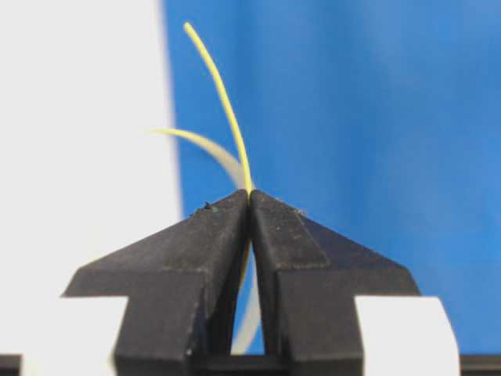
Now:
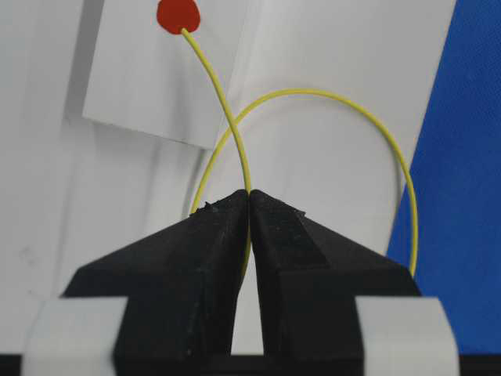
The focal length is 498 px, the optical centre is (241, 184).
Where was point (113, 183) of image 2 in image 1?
out of view
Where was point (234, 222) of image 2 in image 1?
on the gripper
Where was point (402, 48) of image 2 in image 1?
[136, 108]
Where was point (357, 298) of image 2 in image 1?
on the gripper
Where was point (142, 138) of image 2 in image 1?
out of view
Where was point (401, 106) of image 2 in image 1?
[150, 154]
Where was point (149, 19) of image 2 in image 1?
out of view
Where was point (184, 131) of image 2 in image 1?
out of view
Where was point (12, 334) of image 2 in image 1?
out of view
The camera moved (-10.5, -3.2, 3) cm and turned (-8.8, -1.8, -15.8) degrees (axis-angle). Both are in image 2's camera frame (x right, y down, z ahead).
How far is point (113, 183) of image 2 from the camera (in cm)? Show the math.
In image 1: out of view, so can't triangulate
Depth by eye ≈ 22.6 cm
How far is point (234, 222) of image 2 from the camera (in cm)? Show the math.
In image 1: it moves with the camera, so can't triangulate
Depth by eye ≈ 12.6 cm
